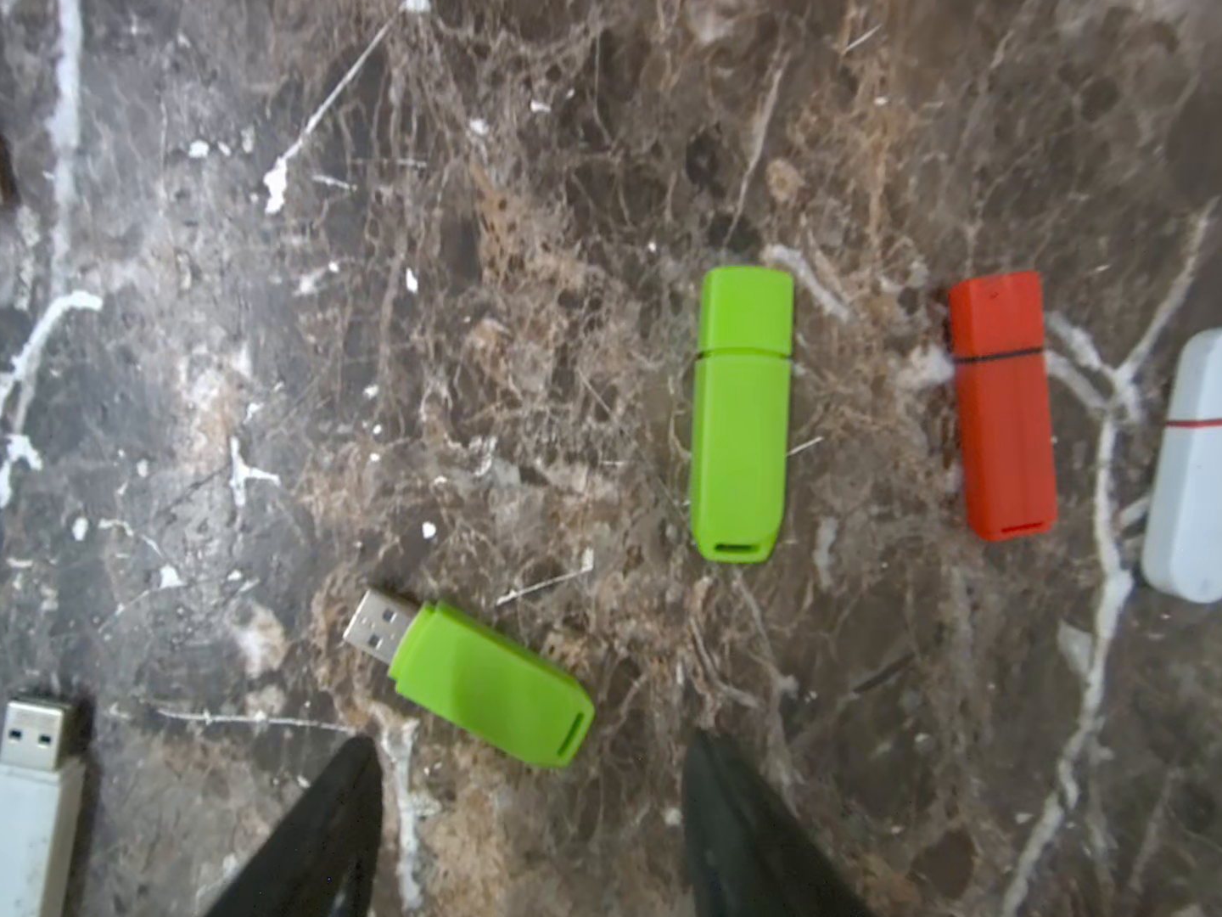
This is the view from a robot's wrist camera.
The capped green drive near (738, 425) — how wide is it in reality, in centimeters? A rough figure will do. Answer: Approx. 2 centimeters.
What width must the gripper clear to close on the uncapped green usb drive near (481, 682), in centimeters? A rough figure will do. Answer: Approx. 2 centimeters.
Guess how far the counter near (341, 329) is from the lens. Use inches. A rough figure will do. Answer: Approx. 5 inches.
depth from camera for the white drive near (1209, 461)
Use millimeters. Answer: Approx. 130 millimeters.
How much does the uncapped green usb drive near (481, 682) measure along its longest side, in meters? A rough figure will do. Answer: Approx. 0.06 meters.
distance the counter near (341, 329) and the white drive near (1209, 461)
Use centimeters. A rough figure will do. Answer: Approx. 20 centimeters.
